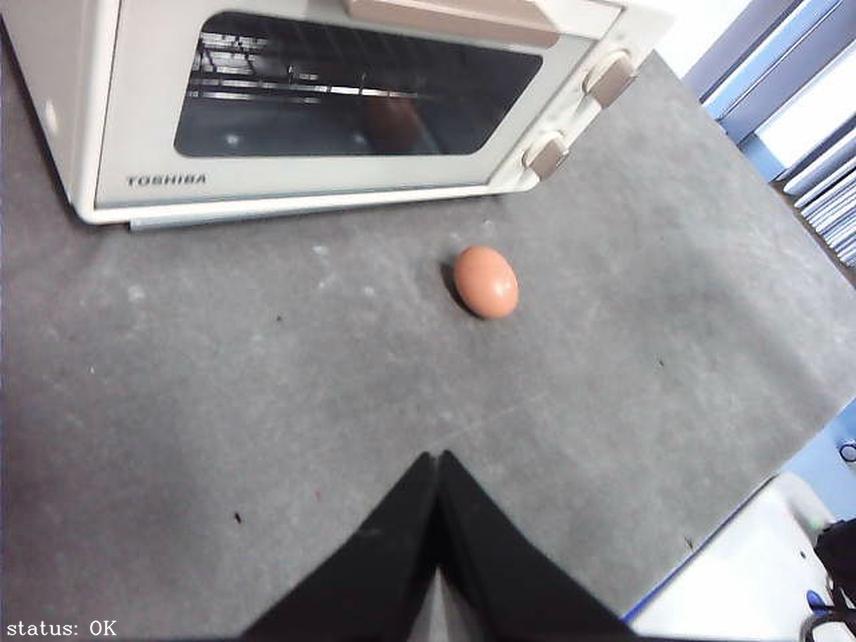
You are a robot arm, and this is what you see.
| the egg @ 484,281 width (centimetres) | 4.8 |
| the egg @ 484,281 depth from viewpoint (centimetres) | 45.1 |
